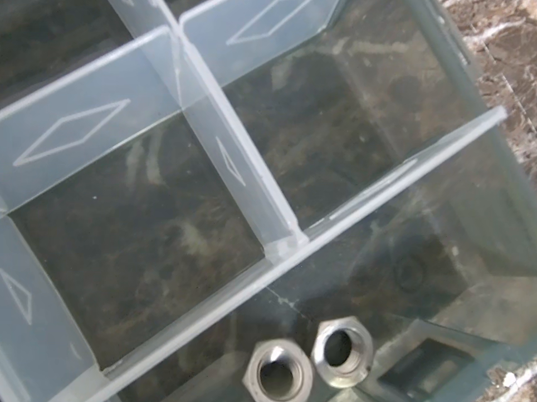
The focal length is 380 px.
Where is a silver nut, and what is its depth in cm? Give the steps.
Location: (277, 380)
Edge pixels: (242, 381), (312, 372)
Apparent span = √((312 − 242)² + (381 − 372)²) = 71 px
Real span ≈ 2.5 cm
Depth = focal length × real span ÷ apparent span = 380 × 2.5 ÷ 71 = 13.4 cm
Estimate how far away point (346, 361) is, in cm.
14.2
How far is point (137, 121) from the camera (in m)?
0.132
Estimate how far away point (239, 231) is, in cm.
15.0
